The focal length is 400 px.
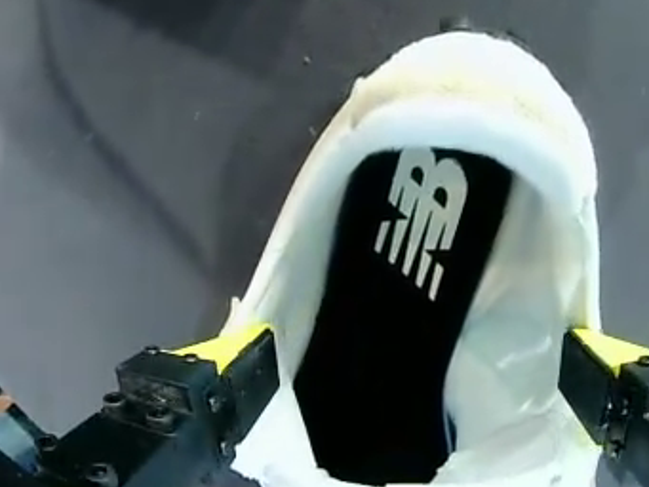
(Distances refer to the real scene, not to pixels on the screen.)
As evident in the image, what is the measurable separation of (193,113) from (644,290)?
25.9 centimetres

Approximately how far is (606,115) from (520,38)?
0.06 m

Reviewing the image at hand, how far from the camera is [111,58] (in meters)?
0.20

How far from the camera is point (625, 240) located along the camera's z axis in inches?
6.35

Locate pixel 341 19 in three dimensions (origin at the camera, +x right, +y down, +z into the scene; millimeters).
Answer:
(4, -103, 167)

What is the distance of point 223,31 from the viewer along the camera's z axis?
0.18m

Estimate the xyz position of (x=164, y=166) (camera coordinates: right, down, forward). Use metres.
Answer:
(-0.089, -0.038, 0.204)

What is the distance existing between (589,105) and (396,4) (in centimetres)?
10.5

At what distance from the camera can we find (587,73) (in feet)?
0.48

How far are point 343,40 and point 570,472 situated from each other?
19.8 centimetres

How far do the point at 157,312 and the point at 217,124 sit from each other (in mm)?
118

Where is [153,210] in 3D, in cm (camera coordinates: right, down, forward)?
(-9.8, -1.5, 21.2)

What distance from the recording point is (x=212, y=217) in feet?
0.67

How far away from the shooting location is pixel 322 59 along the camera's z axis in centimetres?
17.3

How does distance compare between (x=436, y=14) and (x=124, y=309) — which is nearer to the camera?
(x=436, y=14)

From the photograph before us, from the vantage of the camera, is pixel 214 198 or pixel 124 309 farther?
pixel 124 309

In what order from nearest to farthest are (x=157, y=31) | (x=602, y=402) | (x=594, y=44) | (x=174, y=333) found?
1. (x=602, y=402)
2. (x=594, y=44)
3. (x=157, y=31)
4. (x=174, y=333)

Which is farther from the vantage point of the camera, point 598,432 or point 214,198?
point 214,198

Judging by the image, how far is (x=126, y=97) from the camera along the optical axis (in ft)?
0.66

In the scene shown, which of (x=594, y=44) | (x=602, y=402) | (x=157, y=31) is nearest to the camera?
(x=602, y=402)

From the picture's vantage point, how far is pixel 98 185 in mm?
219

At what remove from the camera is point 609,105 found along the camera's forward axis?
14.7 centimetres

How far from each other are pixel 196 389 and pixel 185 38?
18.0 centimetres
